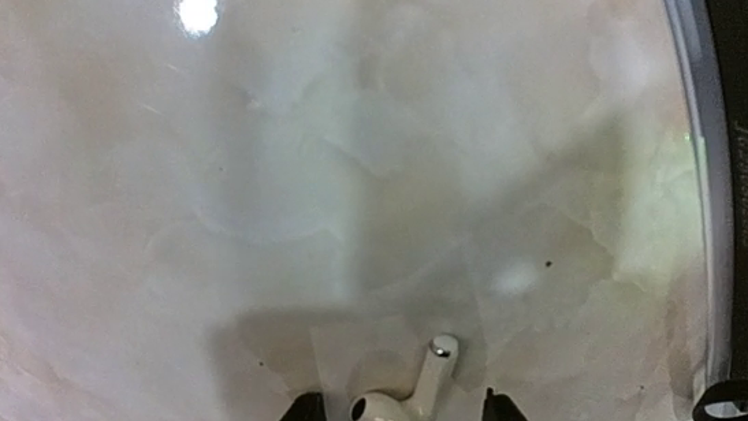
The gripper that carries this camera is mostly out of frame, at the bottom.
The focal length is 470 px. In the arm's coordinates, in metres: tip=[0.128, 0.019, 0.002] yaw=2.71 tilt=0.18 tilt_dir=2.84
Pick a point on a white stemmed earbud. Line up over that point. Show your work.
White stemmed earbud: at (399, 408)
Spot straight below the gripper: (402, 417)
Error right in the image ≈ 0.000 m
Error up in the image ≈ 0.003 m
Image right, in the arm's axes = (cos(yaw), sin(yaw)) = (cos(2.71), sin(2.71)) = (-0.908, 0.418)
Image up, in the arm's axes = (-sin(yaw), cos(yaw)) = (-0.418, -0.908)
Move = error right * image right + error up * image up = 0.000 * (-0.908, 0.418) + 0.003 * (-0.418, -0.908) = (-0.001, -0.003) m
Goal = tip + move = (0.128, 0.019) + (-0.001, -0.003) = (0.127, 0.016) m
Distance to move = sqrt((-0.001)^2 + (-0.003)^2) = 0.003 m
Lined up before moving (within 0.02 m)? 0.003 < 0.02, so yes
